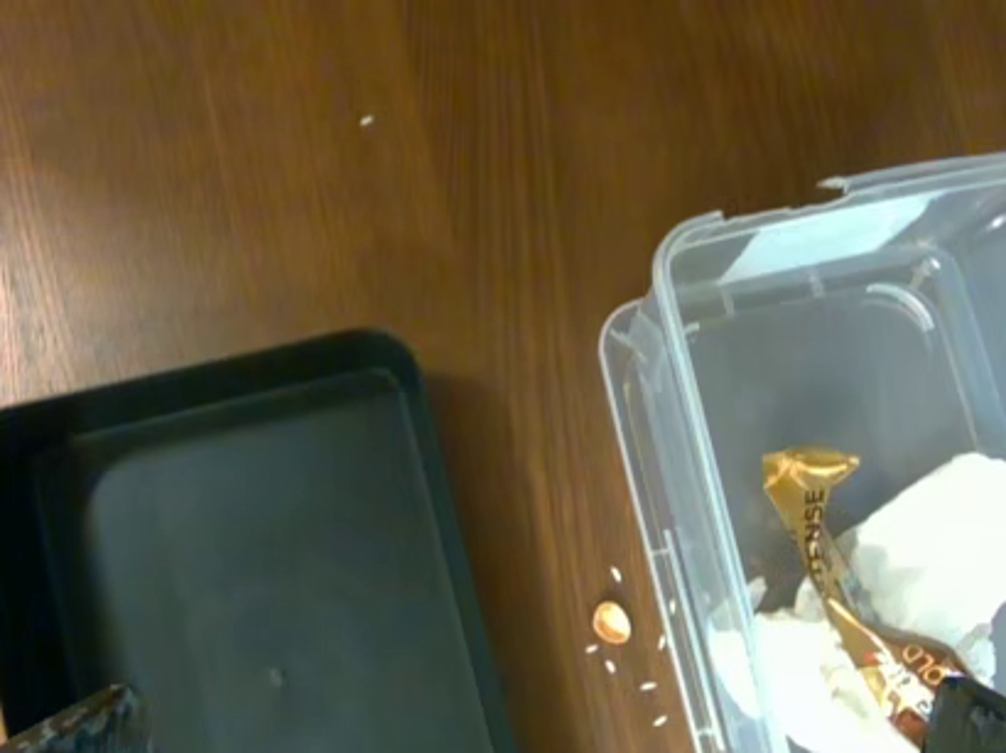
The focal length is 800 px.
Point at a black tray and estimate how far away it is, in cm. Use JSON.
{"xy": [214, 543], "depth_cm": 35.4}
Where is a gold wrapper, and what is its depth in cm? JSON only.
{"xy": [906, 663], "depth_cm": 33.7}
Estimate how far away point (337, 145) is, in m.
0.383
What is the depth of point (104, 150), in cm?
36.9
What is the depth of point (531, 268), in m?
0.388
